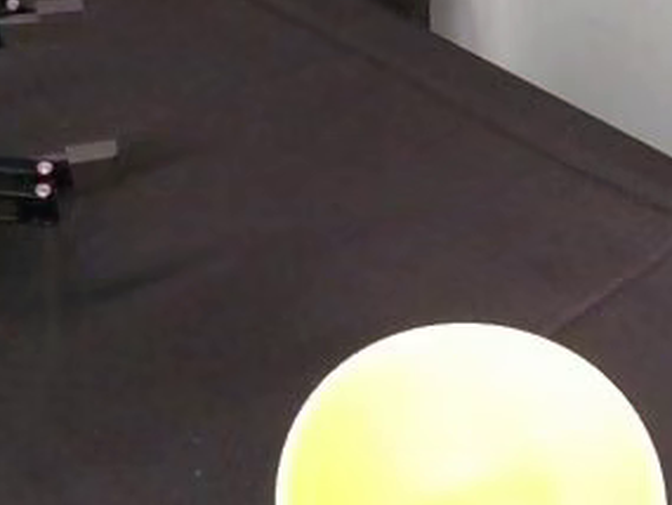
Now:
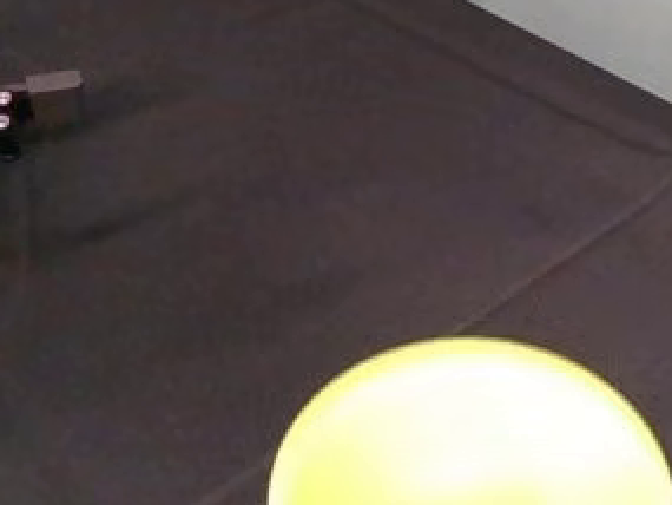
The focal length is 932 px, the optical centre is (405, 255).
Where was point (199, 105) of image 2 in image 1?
[222, 160]
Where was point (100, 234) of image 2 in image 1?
[129, 289]
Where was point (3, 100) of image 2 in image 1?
[44, 169]
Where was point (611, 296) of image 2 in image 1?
[621, 353]
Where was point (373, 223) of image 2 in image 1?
[391, 279]
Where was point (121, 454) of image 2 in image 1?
out of view
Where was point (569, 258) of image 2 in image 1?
[580, 315]
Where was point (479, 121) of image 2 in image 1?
[493, 178]
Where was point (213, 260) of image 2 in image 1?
[237, 315]
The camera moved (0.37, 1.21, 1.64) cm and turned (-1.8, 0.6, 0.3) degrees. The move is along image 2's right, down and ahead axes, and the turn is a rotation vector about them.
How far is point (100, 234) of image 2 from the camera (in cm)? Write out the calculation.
Same point in image 1: (129, 289)
Lens distortion: small
Without the rotation = (129, 289) rotated by (1.8, -0.6, -0.3) degrees = (119, 261)
Parallax in y = 261 - 234 = 27 px
Pixels from centre = 261 - 255 = 6 px
Depth = (focal length · move down - pixels from centre · move ahead) / parallax = (932 · 1.21 - 6 · 1.64) / 27 = (1127.72 - 9.84) / 27 = 1117.88 / 27 = 41.4 cm
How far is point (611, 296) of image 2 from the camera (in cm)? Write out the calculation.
Same point in image 1: (621, 353)
Lens distortion: small
Without the rotation = (621, 353) rotated by (1.8, -0.6, -0.3) degrees = (611, 322)
Parallax in y = 322 - 296 = 26 px
Pixels from centre = 322 - 255 = 67 px
Depth = (focal length · move down - pixels from centre · move ahead) / parallax = (932 · 1.21 - 67 · 1.64) / 26 = (1127.72 - 109.88) / 26 = 1017.84 / 26 = 39.1 cm
